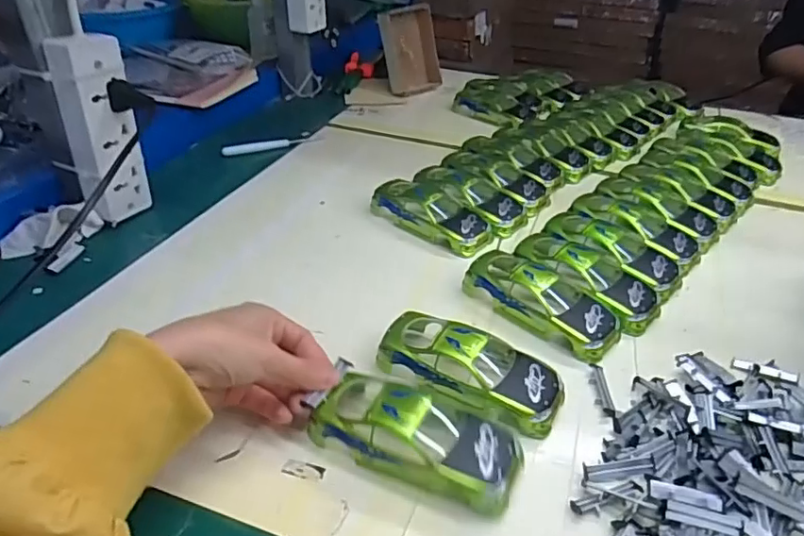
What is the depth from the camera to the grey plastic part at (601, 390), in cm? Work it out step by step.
Edge pixels: (592, 363), (609, 416)
Physical size parallel to the image plane ≈ 3.9 cm
Size in pixels = √((609 - 592)² + (416 - 363)²) = 56 px
Focal length ≈ 560 px
Depth = focal length · physical size / size in pixels = 560 · 3.9 / 56 = 39.0 cm
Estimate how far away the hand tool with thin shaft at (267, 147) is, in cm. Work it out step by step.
Edge pixels: (221, 152), (313, 139)
Physical size parallel to the image plane ≈ 11.7 cm
Size in pixels = √((313 - 221)² + (152 - 139)²) = 93 px
Depth = focal length · physical size / size in pixels = 560 · 11.7 / 93 = 70.5 cm
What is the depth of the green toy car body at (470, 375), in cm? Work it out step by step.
Edge pixels: (386, 330), (560, 407)
Physical size parallel to the image plane ≈ 13.0 cm
Size in pixels = √((560 - 386)² + (407 - 330)²) = 190 px
Depth = focal length · physical size / size in pixels = 560 · 13.0 / 190 = 38.3 cm
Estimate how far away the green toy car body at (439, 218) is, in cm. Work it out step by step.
Edge pixels: (377, 187), (490, 242)
Physical size parallel to the image plane ≈ 12.5 cm
Size in pixels = √((490 - 377)² + (242 - 187)²) = 126 px
Depth = focal length · physical size / size in pixels = 560 · 12.5 / 126 = 55.6 cm
